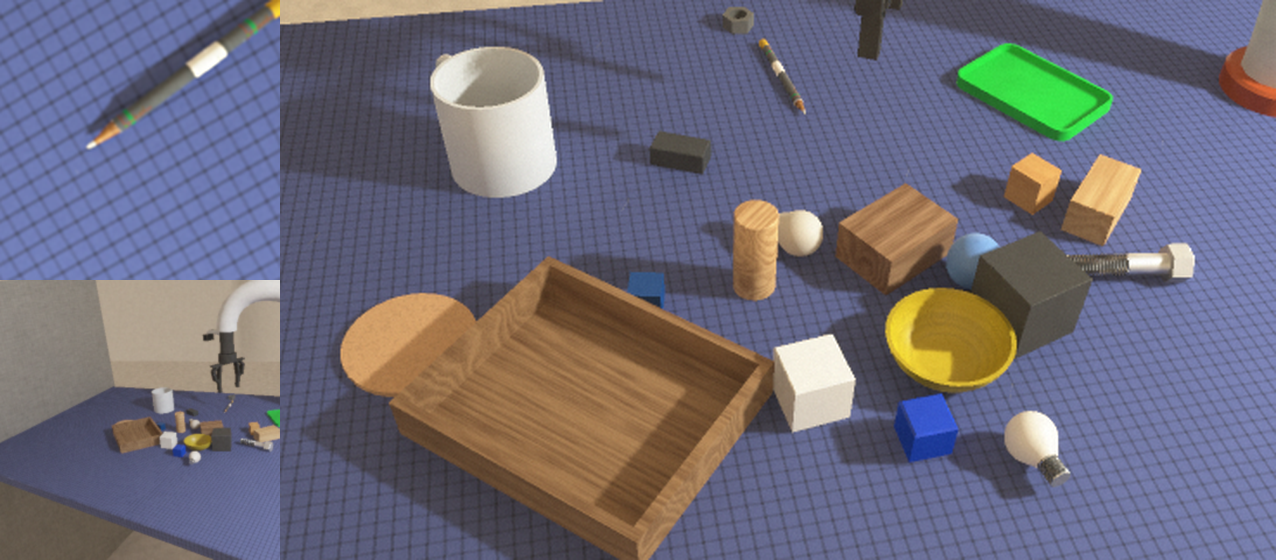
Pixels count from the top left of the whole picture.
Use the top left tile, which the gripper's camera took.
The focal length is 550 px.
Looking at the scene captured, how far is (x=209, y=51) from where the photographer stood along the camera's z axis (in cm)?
26.6

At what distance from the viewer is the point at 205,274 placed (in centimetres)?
28.7

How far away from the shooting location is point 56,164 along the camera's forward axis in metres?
0.267

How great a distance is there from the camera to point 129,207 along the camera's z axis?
27.6cm

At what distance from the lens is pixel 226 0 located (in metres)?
0.272

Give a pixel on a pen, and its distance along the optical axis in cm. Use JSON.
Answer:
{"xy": [197, 66], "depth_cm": 26.5}
